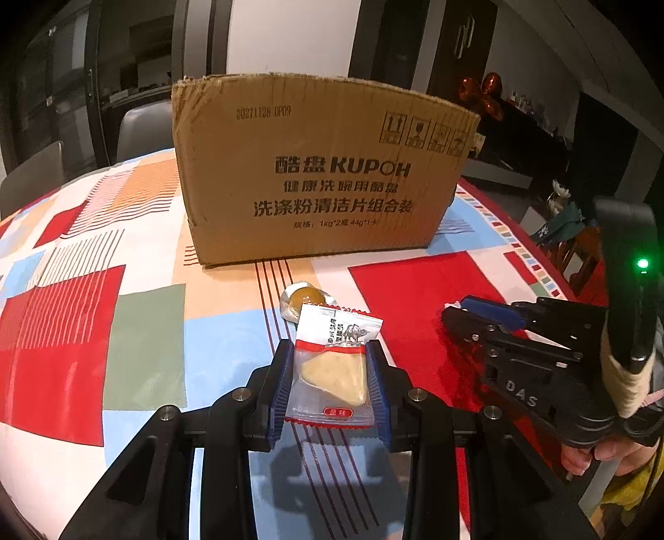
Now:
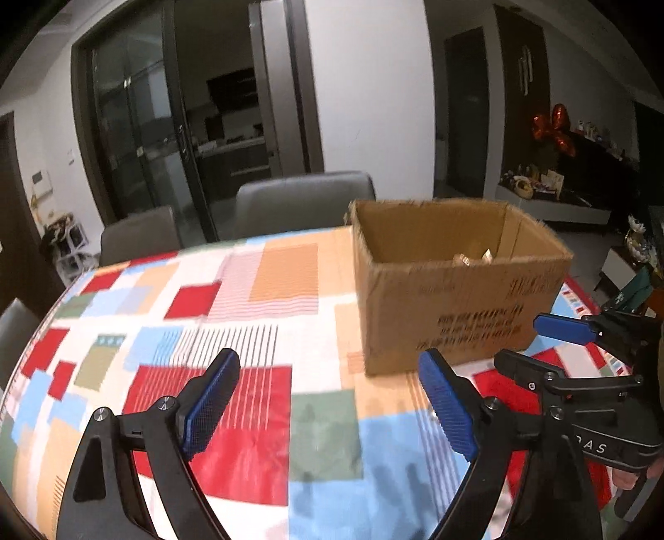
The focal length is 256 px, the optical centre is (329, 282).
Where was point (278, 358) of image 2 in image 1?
[115, 261]
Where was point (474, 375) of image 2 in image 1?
[351, 268]
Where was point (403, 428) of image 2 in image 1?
[244, 331]
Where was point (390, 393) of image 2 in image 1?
[231, 287]
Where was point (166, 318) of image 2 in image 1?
[35, 247]
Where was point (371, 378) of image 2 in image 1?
[209, 269]
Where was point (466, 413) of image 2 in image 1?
on the gripper
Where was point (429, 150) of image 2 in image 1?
hidden
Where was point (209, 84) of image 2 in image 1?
[131, 31]
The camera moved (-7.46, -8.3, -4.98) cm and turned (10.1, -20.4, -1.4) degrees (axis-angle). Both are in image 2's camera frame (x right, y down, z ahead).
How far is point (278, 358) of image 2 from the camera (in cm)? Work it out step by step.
Match in image 1: (115, 261)
Lens distortion: too large to triangulate
Depth ~ 31.1 cm
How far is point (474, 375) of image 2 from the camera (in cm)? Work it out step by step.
Match in image 1: (351, 268)
Lens distortion: too large to triangulate
Depth ~ 25.5 cm
